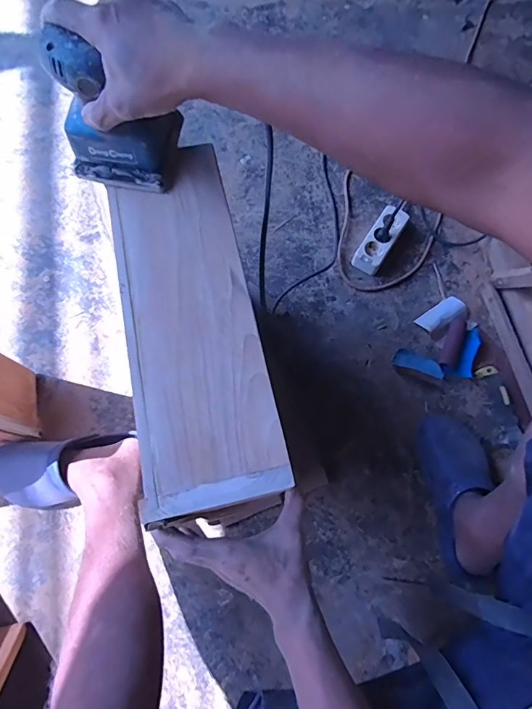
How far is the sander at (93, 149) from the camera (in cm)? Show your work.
Opposite edges: (38, 45), (174, 151)
Physical size ≈ 17.2 cm
Size in pixels = √((174 - 38)² + (151 - 45)²) = 172 px
Focal length ≈ 420 px
Depth = focal length × physical size / size in pixels = 420 × 17.2 / 172 = 42.0 cm
